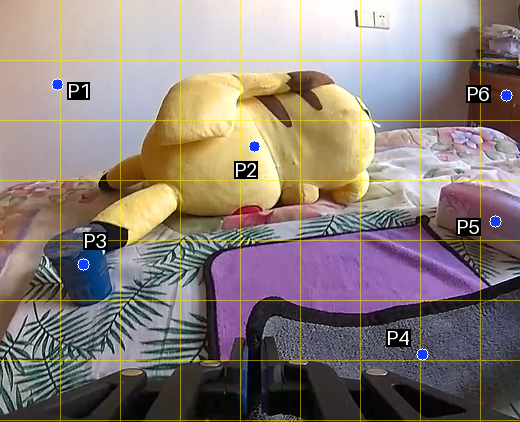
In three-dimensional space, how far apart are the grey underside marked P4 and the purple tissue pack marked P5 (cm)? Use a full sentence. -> The grey underside marked P4 and the purple tissue pack marked P5 are 28.1 cm apart.
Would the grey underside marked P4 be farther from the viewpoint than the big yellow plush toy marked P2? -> no
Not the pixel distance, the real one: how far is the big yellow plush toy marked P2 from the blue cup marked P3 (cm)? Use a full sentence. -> A string stretched from the big yellow plush toy marked P2 to the blue cup marked P3 would measure 29.5 cm.
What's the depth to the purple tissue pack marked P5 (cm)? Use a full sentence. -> The z-distance from the camera to the purple tissue pack marked P5 is 36.3 cm.
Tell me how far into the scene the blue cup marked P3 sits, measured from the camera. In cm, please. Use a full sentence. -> The camera is separated from the blue cup marked P3 by 30.3 cm.
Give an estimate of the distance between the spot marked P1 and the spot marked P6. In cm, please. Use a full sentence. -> A straight line from the spot marked P1 to the spot marked P6 would be 195.3 cm long.
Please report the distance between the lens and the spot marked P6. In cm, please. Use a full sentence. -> Looking through the camera, the spot marked P6 is about 128.7 cm away.
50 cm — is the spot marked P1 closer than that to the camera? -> no
